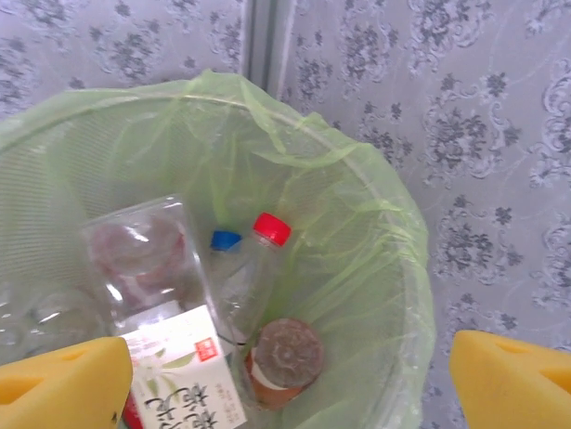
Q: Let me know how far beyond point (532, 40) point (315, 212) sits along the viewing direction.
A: around 7.5 cm
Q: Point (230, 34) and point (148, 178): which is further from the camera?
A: point (230, 34)
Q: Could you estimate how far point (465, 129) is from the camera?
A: around 24.6 cm
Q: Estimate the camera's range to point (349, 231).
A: around 24.3 cm
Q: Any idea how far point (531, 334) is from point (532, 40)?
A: around 19.4 cm
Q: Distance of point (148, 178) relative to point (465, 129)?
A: around 25.0 cm
